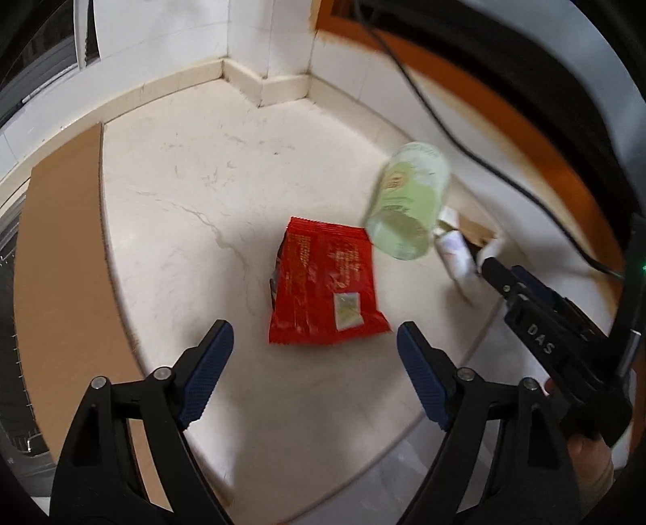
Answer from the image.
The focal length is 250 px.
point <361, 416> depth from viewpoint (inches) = 6.1
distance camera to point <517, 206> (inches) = 7.6
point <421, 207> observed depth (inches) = 7.1
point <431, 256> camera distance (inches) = 9.1
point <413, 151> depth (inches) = 7.8
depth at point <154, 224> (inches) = 8.0
